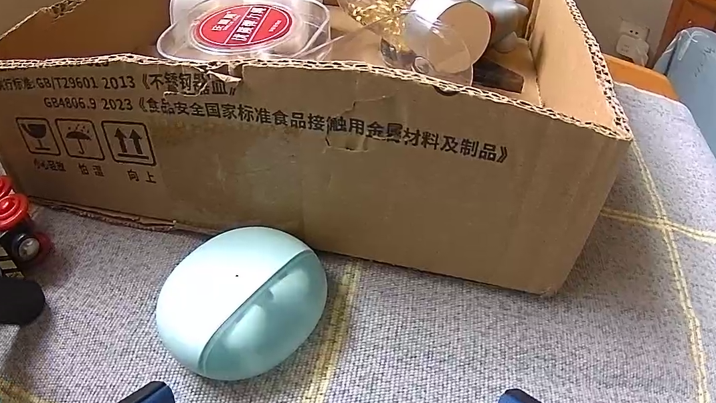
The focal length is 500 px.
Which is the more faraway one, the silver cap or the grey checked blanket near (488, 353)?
the silver cap

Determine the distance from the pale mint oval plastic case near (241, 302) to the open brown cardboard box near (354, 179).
51 millimeters

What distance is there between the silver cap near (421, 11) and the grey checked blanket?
154 millimeters

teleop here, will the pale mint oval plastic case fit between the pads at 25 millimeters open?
no

